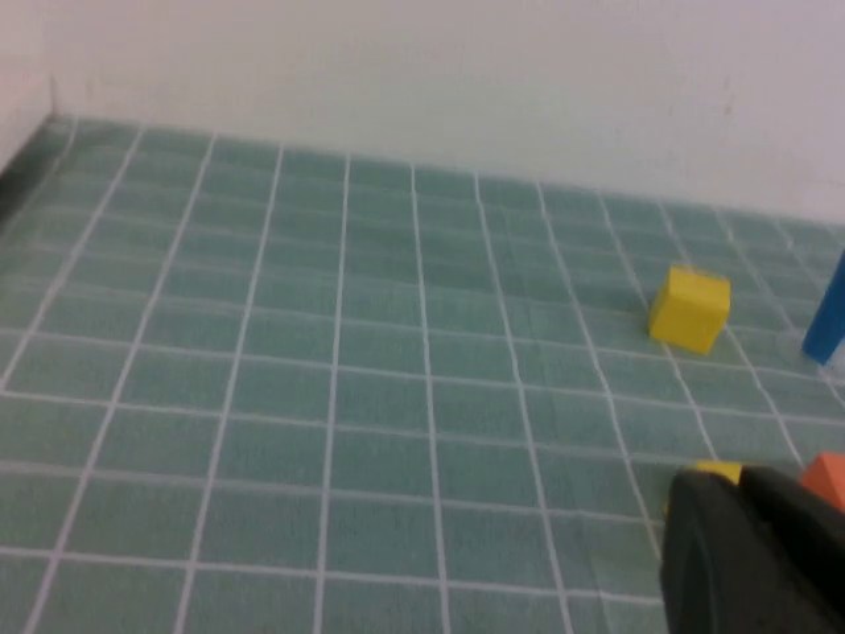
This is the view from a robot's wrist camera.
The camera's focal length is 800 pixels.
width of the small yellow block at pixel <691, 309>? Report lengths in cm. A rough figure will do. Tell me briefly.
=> The real width of the small yellow block at pixel <691, 309> is roughly 4cm.
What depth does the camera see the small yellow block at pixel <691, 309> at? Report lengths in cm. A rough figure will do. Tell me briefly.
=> From the lens, the small yellow block at pixel <691, 309> is about 47cm away.
